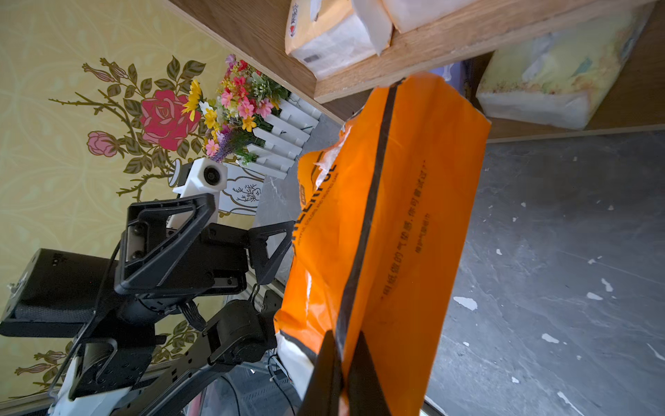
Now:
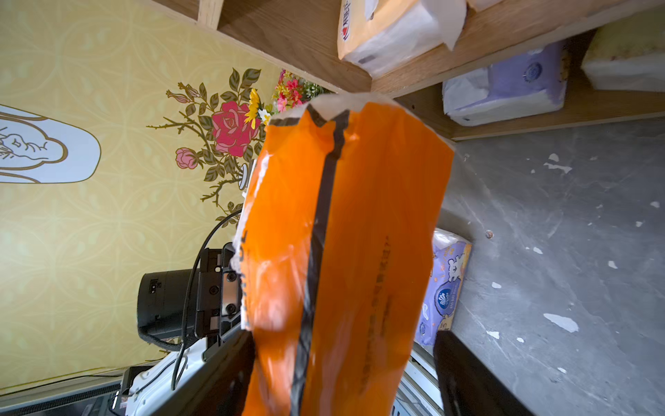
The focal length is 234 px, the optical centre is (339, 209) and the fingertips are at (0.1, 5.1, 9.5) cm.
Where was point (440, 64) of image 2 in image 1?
[373, 71]
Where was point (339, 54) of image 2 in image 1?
[286, 49]
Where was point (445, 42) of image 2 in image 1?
[376, 53]
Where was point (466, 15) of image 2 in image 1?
[392, 33]
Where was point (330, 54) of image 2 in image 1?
[278, 48]
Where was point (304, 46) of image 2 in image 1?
[251, 33]
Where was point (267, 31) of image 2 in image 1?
[214, 9]
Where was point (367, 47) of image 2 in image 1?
[312, 46]
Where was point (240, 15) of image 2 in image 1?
out of view
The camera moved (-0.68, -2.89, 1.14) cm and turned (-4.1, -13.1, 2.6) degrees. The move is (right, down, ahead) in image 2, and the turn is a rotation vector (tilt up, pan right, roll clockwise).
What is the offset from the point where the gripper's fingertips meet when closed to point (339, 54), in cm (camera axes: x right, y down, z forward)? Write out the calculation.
Match in image 1: (286, 49)
Lens distortion: small
Corrected for the turn = (286, 49) rotated by (4.1, 13.1, -2.6) degrees = (331, 30)
Parallax in y = 30 - 54 = -24 px
Pixels from centre = 30 - 209 = -179 px
Depth = (focal length × move down - pixels from centre × move ahead) / parallax = (234 × (-2.89) - (-179) × 1.14) / (-24) = (-676.26 - (-204.06)) / (-24) = -472.2 / (-24) = 19.7 cm
Right of the camera ≈ 0.0 cm
Down from the camera ≈ -12.2 cm
Offset = (right, down, depth) - fingertips = (0.0, -12.2, 19.7) - (0.1, 5.1, 9.5) = (-0.1, -17.3, 10.2) cm
Between the fingers? no
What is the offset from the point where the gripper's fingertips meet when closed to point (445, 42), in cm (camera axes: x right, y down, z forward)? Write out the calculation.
Match in image 1: (376, 53)
Lens distortion: small, but non-square pixels can throw off triangulation
Depth by eye ≈ 16.7 cm
Right of the camera ≈ 7.5 cm
Down from the camera ≈ -11.2 cm
Offset = (right, down, depth) - fingertips = (7.5, -11.2, 16.7) - (0.1, 5.1, 9.5) = (7.4, -16.3, 7.2) cm
Between the fingers? no
